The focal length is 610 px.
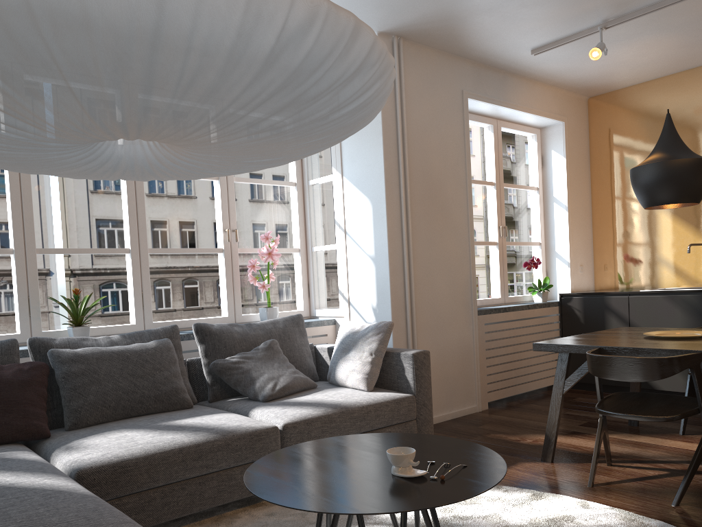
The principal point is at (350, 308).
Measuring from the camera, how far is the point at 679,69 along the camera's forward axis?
529cm

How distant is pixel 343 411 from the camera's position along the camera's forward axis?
323cm

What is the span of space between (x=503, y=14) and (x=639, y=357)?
251 centimetres

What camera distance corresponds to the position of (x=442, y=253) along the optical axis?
15.1ft

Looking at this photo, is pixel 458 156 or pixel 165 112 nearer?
pixel 165 112

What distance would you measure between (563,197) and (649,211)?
78 cm

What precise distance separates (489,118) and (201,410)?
3660mm

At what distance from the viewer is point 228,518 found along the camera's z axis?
9.26 feet

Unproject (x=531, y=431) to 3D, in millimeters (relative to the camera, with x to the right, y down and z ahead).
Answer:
(1240, 838, 4161)

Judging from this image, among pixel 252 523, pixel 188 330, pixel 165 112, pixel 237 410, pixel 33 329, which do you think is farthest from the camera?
pixel 188 330

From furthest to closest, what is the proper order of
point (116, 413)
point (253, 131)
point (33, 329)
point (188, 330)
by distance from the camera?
point (188, 330)
point (33, 329)
point (116, 413)
point (253, 131)

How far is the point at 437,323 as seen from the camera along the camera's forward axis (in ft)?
14.9

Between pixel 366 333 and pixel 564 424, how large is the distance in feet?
5.47

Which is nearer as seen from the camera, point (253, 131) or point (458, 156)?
point (253, 131)

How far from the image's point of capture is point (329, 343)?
469 centimetres

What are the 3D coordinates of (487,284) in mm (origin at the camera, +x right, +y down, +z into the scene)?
(11228, -2026, 49771)

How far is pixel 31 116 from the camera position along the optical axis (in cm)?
128

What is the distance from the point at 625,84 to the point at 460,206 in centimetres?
230

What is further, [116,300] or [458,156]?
[116,300]

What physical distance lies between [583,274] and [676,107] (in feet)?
5.47

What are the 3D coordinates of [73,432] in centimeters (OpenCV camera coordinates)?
(-131, 59, 287)

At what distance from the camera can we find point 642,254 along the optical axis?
5.70 m

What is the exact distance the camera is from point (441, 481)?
1790 mm
